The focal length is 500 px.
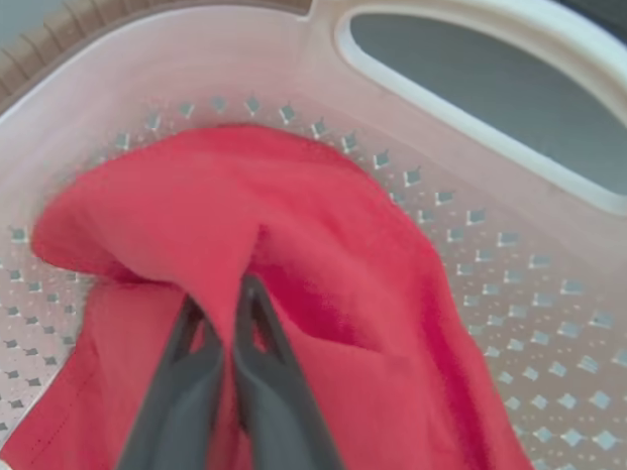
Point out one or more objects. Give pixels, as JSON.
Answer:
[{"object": "cream basket", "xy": [501, 41]}]

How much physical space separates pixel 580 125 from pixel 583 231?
0.229m

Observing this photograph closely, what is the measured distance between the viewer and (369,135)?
0.171m

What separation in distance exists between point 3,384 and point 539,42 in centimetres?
23.1

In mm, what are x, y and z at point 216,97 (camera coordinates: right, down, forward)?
(-34, -49, 172)

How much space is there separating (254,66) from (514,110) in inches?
9.55

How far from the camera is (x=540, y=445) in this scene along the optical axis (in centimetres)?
20.2

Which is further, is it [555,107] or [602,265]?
[555,107]

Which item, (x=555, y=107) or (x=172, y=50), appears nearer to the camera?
(x=172, y=50)

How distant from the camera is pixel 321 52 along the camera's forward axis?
0.151 meters

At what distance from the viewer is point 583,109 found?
1.160ft

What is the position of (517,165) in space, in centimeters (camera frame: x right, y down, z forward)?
(5.8, -2.0, 15.3)

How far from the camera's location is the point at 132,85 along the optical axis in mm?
155

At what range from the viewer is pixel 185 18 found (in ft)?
0.449

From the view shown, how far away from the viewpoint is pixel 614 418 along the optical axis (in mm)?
174

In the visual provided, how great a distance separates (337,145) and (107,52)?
8.4 cm

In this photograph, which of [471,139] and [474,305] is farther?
[474,305]

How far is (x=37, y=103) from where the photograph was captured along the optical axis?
0.425ft
